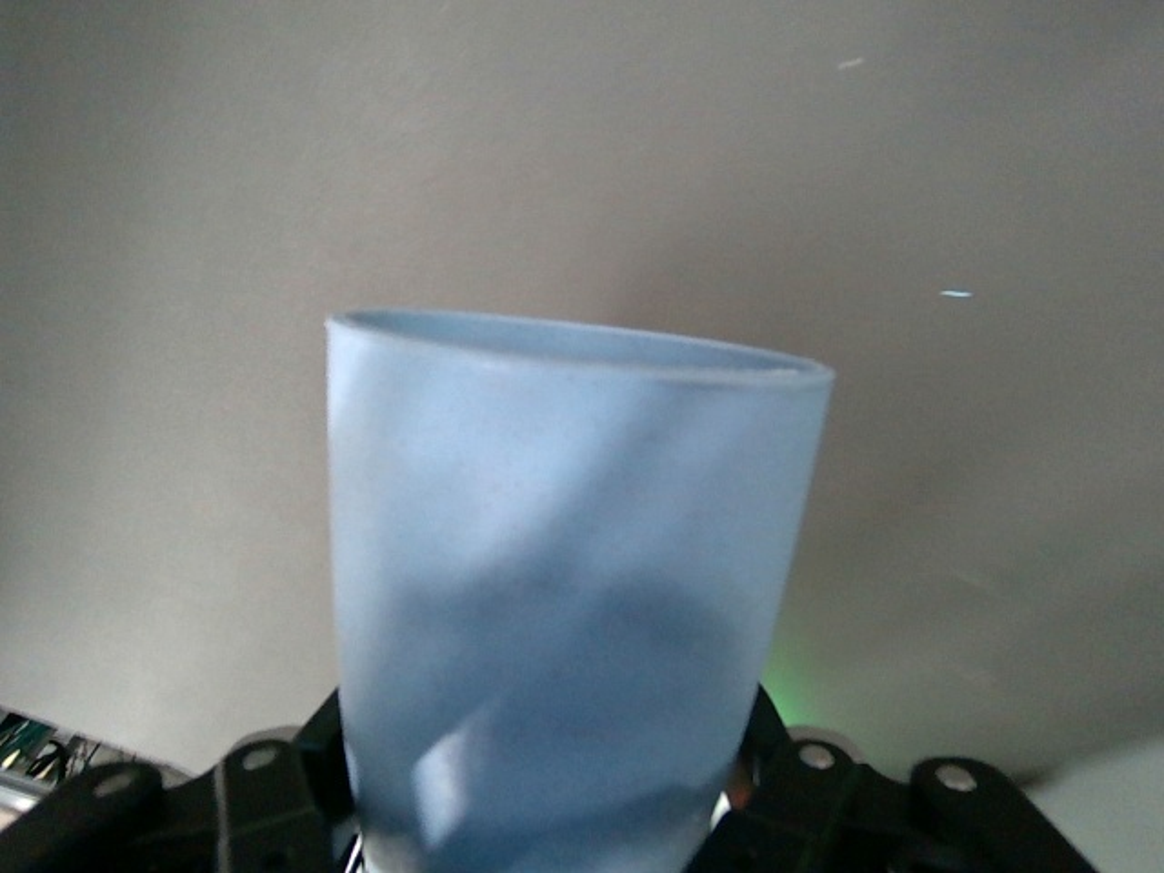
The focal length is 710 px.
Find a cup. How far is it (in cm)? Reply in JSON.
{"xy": [568, 501], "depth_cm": 9.1}
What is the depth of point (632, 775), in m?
0.111
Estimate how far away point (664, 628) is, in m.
0.102
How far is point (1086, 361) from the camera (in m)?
0.418
